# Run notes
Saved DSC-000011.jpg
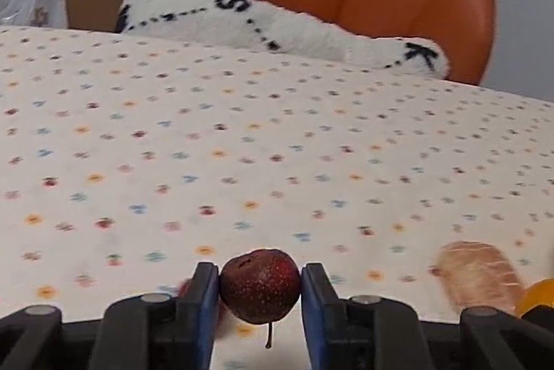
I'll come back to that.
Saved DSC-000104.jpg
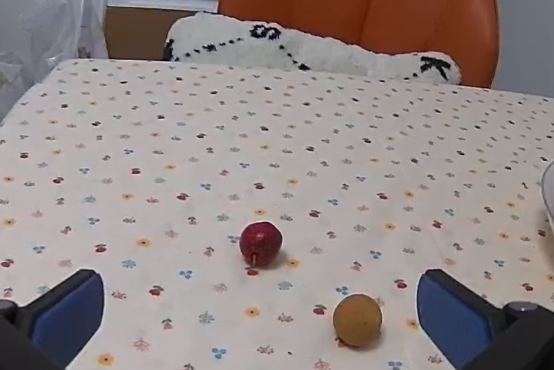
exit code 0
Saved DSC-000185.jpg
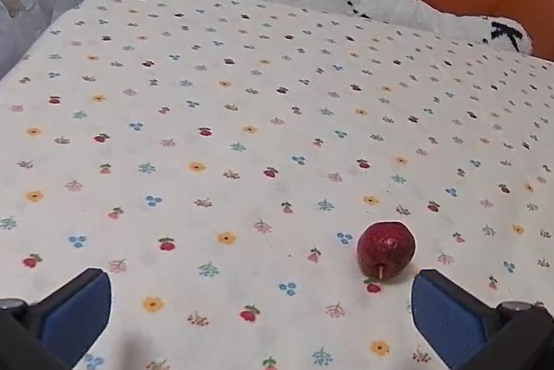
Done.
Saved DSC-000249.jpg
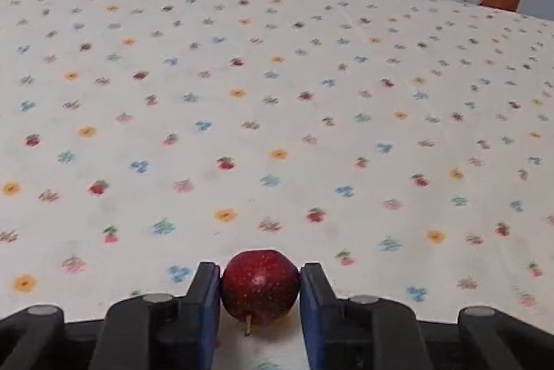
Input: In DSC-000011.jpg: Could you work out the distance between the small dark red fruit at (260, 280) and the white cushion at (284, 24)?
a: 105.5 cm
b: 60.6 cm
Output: b
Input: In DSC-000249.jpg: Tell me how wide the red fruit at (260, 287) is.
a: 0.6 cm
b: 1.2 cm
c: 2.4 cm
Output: c
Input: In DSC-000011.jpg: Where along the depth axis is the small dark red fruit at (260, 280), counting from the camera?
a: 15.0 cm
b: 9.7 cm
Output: a
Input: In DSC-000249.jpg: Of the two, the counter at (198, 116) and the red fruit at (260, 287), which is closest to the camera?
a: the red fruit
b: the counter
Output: a
